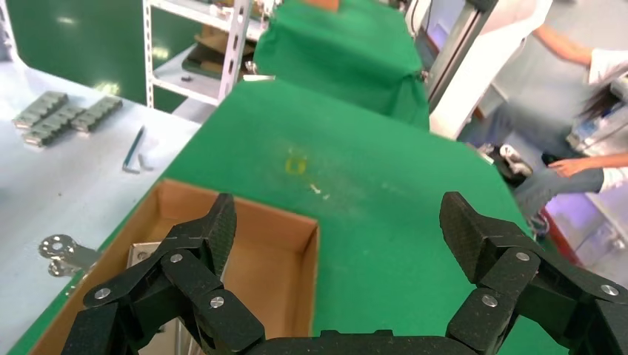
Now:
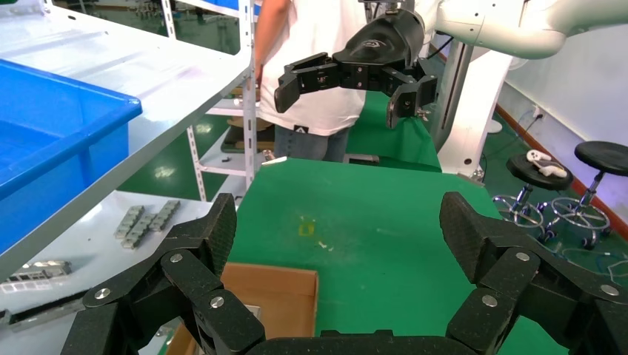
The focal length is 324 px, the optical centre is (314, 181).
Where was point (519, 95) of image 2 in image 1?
[494, 91]
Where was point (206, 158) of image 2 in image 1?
[162, 71]
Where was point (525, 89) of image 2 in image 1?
[503, 87]
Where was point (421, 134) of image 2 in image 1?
[418, 99]
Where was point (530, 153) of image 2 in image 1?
[504, 147]
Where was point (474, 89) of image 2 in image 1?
[472, 67]
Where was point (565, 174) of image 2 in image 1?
[530, 174]
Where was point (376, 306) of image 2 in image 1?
[383, 279]
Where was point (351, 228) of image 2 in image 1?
[351, 177]
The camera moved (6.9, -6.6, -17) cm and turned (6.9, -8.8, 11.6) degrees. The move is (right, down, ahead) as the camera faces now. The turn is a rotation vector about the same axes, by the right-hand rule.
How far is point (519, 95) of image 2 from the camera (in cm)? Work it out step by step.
In image 1: (494, 91)
Lens distortion: small
Without the rotation = (494, 91) rotated by (-6.9, 8.8, -11.6) degrees = (537, 84)
Disparity in x = 537 - 519 = 18 px
Pixels from centre = 537 - 314 = 223 px
Depth = (focal length * move right - pixels from centre * move ahead) / disparity = (324 * 6.9 - 223 * (-17)) / 18 = (2235.6 - (-3791)) / 18 = 6026.6 / 18 = 334.8 cm
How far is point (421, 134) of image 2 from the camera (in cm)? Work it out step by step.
In image 1: (418, 99)
Lens distortion: small
Without the rotation = (418, 99) rotated by (-6.9, 8.8, -11.6) degrees = (456, 111)
Disparity in x = 456 - 421 = 35 px
Pixels from centre = 456 - 314 = 142 px
Depth = (focal length * move right - pixels from centre * move ahead) / disparity = (324 * 6.9 - 142 * (-17)) / 35 = (2235.6 - (-2414)) / 35 = 4649.6 / 35 = 132.8 cm
